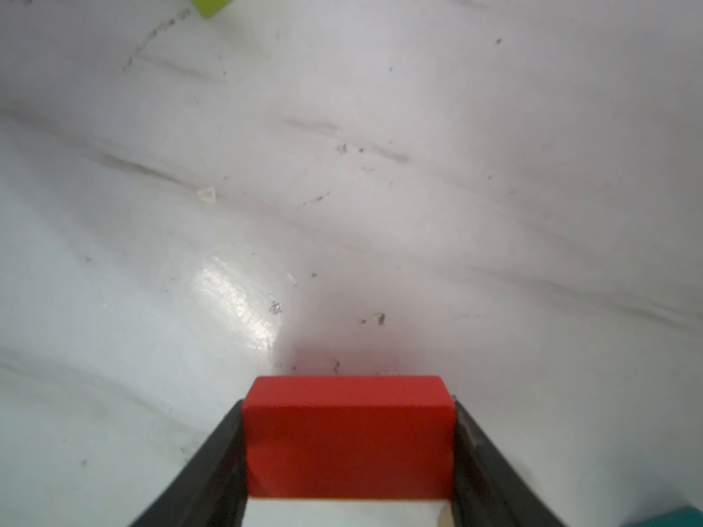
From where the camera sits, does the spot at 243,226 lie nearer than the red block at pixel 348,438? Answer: Nope.
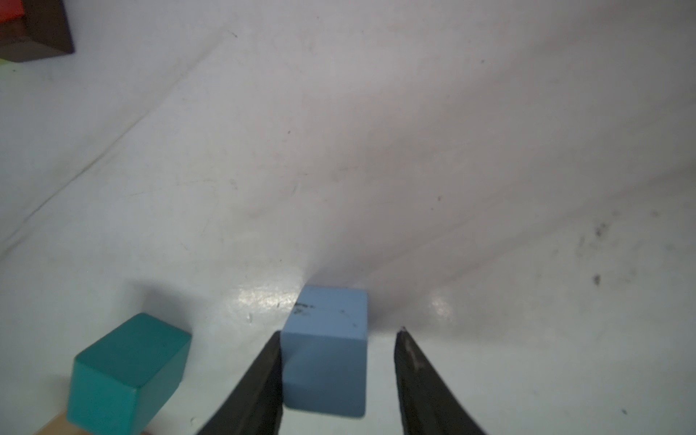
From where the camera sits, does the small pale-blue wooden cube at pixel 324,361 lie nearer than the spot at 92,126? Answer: Yep.
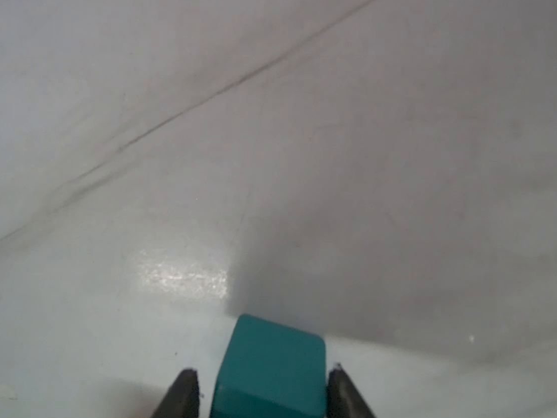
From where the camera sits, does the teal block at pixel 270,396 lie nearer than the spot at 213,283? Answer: Yep.
